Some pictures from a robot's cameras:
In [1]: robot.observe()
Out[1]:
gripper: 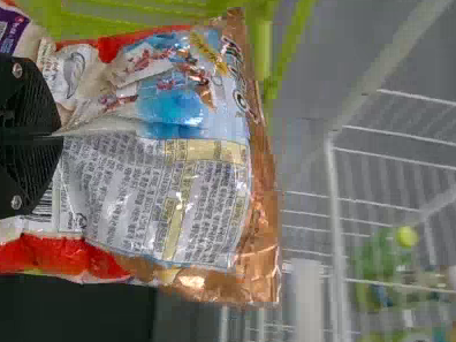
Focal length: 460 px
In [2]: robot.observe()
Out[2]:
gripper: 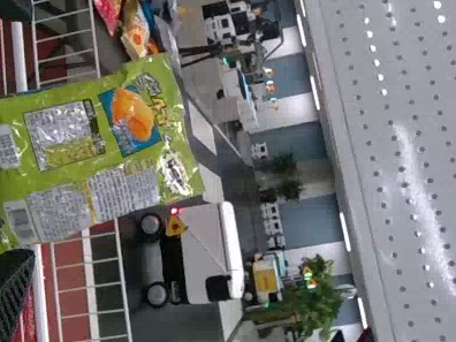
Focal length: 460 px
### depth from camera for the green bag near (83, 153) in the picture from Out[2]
0.43 m

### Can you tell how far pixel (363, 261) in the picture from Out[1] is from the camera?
0.74 m

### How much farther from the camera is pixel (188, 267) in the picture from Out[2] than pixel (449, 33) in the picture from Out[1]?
1.46 m

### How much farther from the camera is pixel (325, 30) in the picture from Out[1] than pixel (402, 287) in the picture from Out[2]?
1.29 m

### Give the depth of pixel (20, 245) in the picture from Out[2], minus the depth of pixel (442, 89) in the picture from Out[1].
-1.30 m

